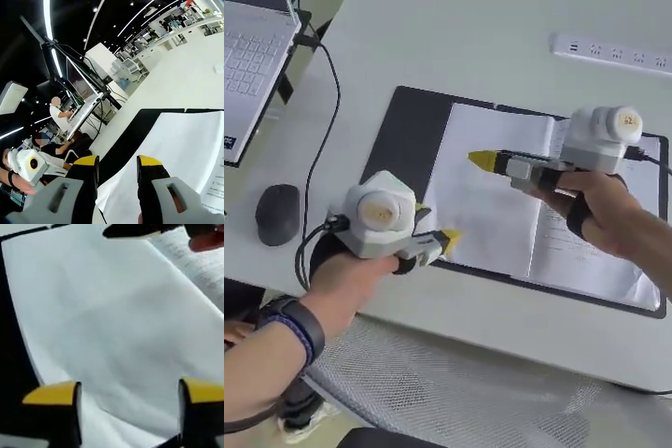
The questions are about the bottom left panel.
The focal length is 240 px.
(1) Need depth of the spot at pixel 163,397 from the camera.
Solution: About 0.178 m from the camera.
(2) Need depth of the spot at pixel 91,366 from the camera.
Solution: About 0.191 m from the camera.
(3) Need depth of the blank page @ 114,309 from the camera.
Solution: About 0.226 m from the camera.
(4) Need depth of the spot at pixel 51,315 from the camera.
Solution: About 0.218 m from the camera.
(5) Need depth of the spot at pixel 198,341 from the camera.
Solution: About 0.207 m from the camera.
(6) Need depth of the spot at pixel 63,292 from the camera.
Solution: About 0.235 m from the camera.
